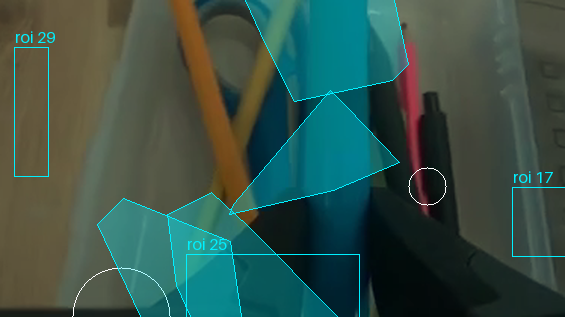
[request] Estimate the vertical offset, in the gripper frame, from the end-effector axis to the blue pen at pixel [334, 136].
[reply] 18 mm up.
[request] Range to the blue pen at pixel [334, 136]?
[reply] It's roughly 100 mm from the lens.
